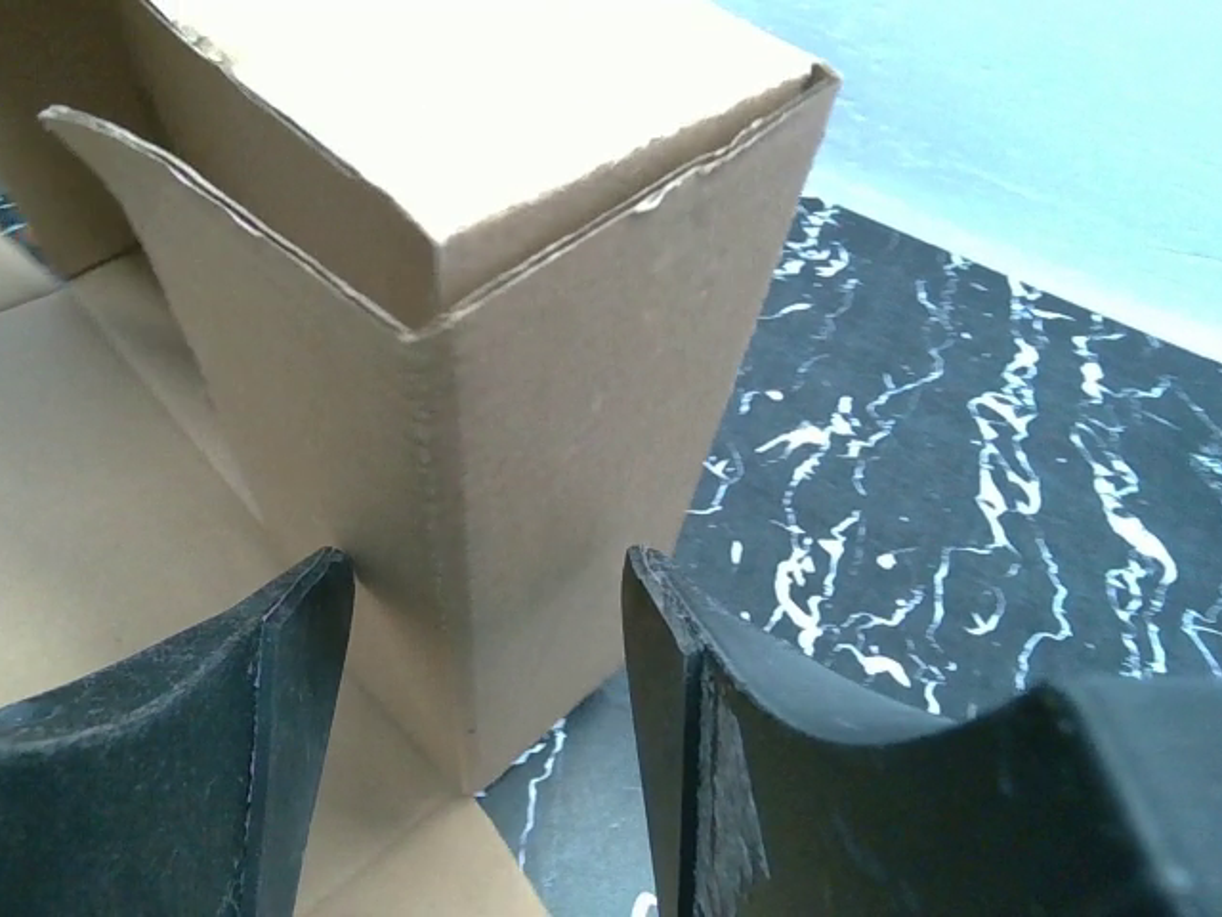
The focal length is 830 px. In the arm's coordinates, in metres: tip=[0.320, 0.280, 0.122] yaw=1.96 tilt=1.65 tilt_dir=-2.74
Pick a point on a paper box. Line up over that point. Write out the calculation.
Paper box: pixel (453, 199)
Where the gripper would land: (481, 565)
Gap right in the picture ≈ -0.010 m
Gap up in the picture ≈ -0.010 m, after correcting for the viewing angle (in raw pixels, the point is above the landing spot)
Picture right, in the arm's axes = (cos(yaw), sin(yaw)) = (cos(1.96), sin(1.96)) = (-0.379, 0.925)
Picture up, in the arm's axes = (-sin(yaw), cos(yaw)) = (-0.925, -0.379)
Move = gap right × picture right + gap up × picture up = -0.010 × (-0.379, 0.925) + (-0.010) × (-0.925, -0.379) = (0.013, -0.005) m
New position = tip + move = (0.320, 0.280) + (0.013, -0.005) = (0.333, 0.275) m
Distance to move = √(0.013² + (-0.005)²) = 0.014 m
Lined up already (within 0.02 m)? 0.014 < 0.02, so yes
